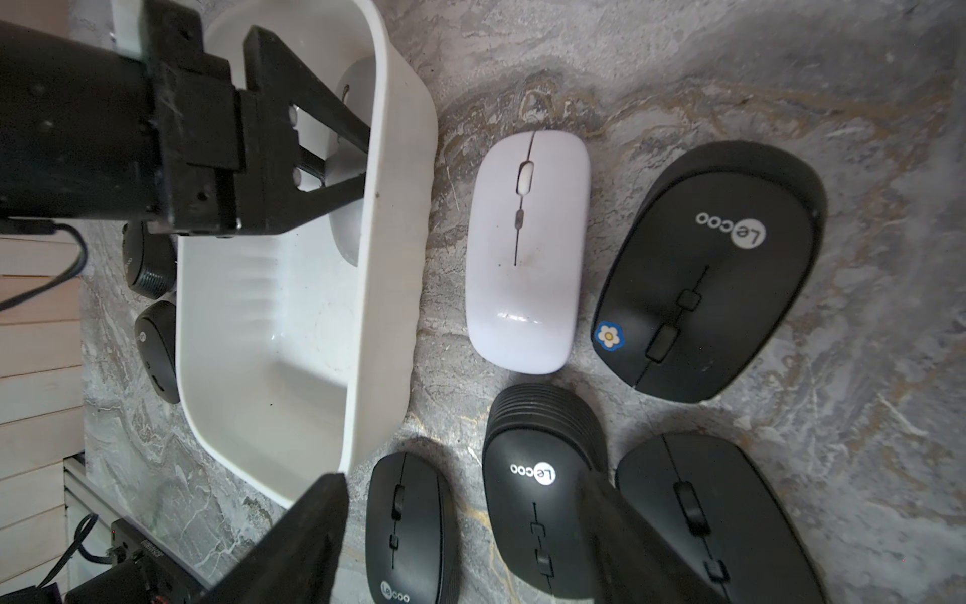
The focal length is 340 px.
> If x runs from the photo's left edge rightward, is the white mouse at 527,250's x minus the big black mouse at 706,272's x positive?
no
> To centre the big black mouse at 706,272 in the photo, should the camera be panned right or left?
right
